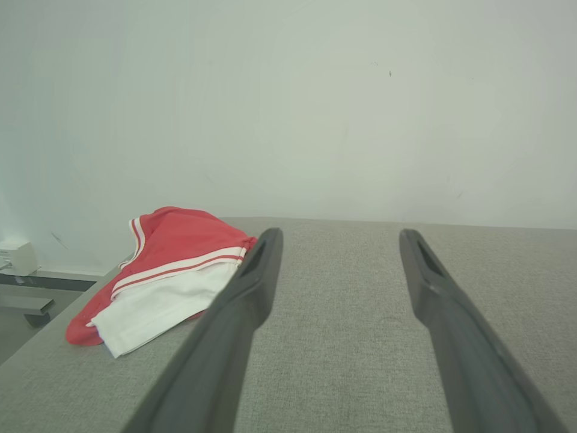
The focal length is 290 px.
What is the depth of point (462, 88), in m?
0.574
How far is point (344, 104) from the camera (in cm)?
59.7
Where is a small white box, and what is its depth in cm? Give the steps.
Position in the image: (14, 255)
Opposite edges: (8, 238), (25, 276)
Size in pixels = sqrt((25 - 8)**2 + (276 - 238)**2) = 42 px
True size ~ 11.7 cm
Depth = focal length * true size / size in pixels = 290 * 11.7 / 42 = 80.8 cm
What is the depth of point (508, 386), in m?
0.057
